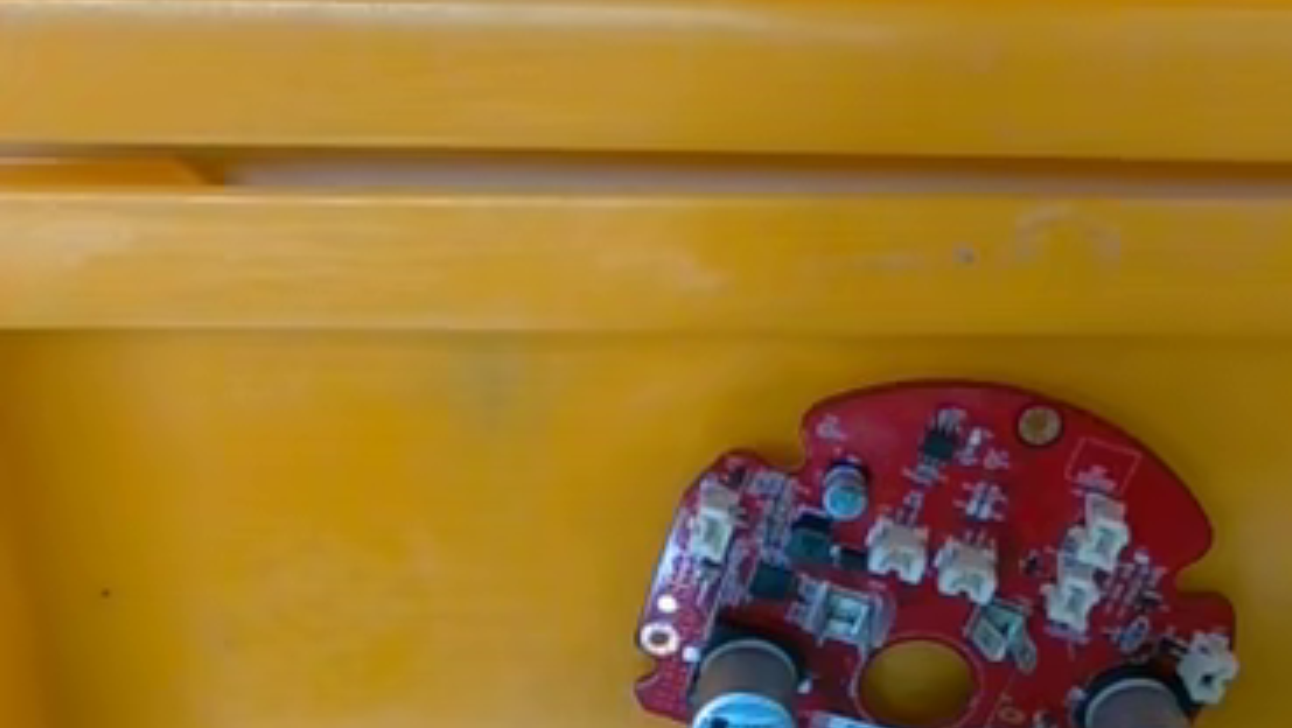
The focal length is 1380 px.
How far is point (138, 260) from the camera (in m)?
0.141
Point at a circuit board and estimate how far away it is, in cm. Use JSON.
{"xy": [1041, 547], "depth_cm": 20.9}
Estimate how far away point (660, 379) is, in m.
0.211
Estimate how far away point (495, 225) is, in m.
0.141
